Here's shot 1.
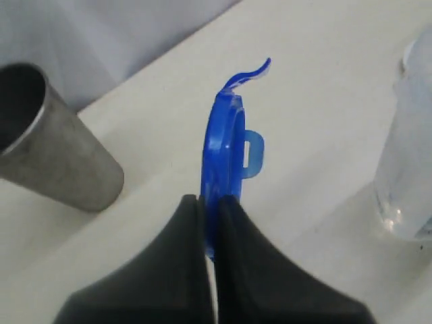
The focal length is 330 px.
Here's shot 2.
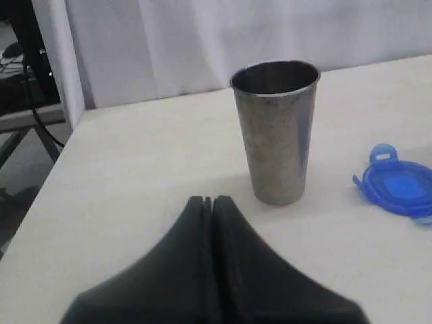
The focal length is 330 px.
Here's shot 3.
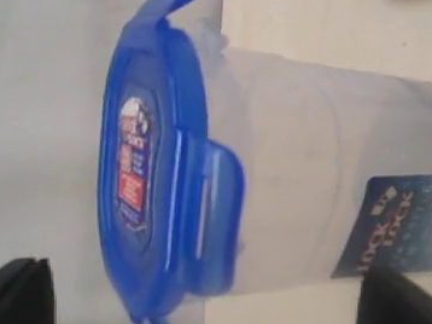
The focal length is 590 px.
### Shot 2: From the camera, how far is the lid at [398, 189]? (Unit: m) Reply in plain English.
Approximately 0.36 m.

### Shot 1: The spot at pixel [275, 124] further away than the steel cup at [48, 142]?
Yes

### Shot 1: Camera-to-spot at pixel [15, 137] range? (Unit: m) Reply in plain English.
It's about 0.30 m away.

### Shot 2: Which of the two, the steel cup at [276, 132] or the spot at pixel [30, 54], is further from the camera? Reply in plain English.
The spot at pixel [30, 54] is the more distant one.

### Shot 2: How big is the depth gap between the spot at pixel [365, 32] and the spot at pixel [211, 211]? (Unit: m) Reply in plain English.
About 0.55 m further away.

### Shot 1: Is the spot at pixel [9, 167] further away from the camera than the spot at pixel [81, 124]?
No

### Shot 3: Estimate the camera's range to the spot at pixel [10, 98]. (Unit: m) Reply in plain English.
It's about 0.47 m away.

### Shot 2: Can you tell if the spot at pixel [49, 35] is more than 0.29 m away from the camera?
Yes

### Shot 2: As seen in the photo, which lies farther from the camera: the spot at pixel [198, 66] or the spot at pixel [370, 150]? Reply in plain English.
It's the spot at pixel [198, 66].

